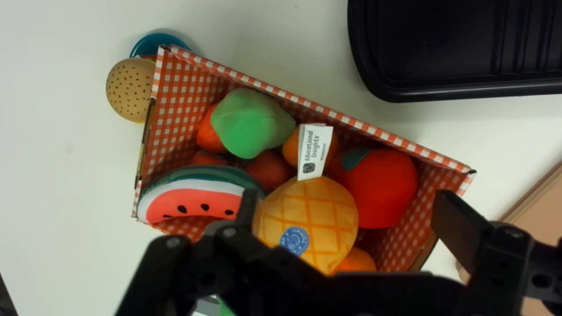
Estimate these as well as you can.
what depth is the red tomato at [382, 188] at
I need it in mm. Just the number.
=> 270
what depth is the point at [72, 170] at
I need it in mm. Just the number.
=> 463
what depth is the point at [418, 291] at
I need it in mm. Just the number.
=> 90
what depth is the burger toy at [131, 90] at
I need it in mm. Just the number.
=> 318
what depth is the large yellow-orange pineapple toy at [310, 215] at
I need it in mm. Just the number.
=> 230
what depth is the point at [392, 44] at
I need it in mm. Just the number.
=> 308
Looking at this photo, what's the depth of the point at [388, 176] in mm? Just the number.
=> 272
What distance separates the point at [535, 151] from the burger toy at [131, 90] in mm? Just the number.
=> 395
